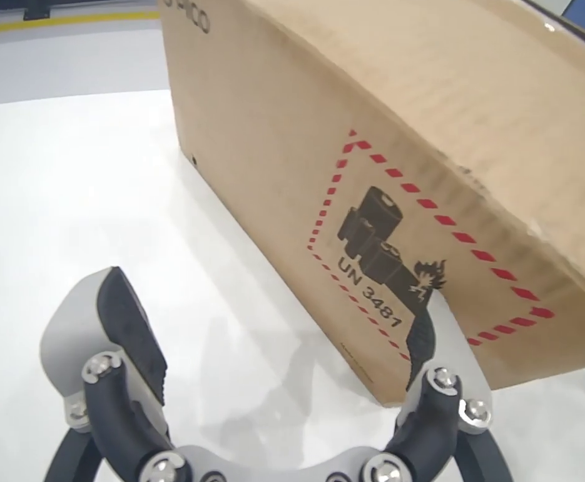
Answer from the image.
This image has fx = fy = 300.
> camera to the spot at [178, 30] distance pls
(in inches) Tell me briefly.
The range from the camera to the spot at [178, 30] is 7.6 inches.
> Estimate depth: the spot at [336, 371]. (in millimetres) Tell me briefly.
Seen from the camera, the spot at [336, 371] lies at a depth of 211 millimetres.
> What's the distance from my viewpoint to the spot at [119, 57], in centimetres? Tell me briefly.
The z-distance from the camera to the spot at [119, 57] is 148.5 centimetres.
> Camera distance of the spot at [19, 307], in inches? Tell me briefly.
The camera is separated from the spot at [19, 307] by 7.6 inches.
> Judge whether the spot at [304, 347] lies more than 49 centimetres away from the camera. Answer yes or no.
No
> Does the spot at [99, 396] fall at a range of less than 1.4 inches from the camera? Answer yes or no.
No
